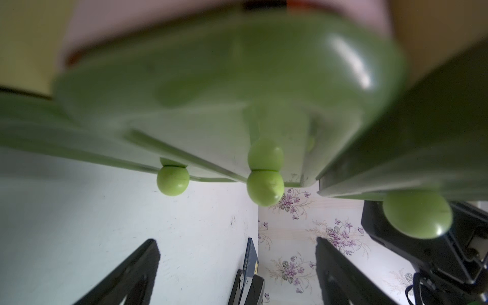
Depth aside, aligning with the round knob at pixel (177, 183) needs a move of 46 millimetres to the left and 13 millimetres up.
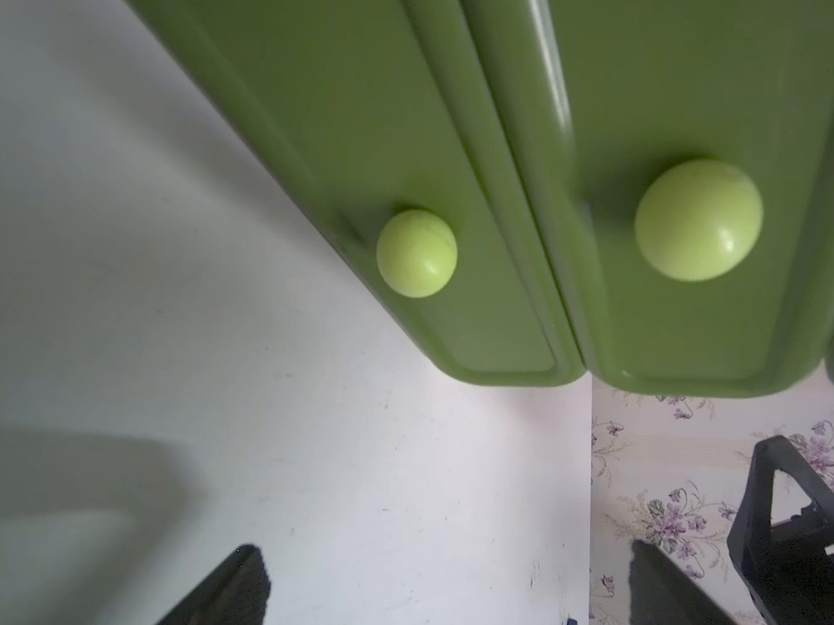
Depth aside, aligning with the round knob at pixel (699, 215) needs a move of 50 millimetres to the right and 69 millimetres up.
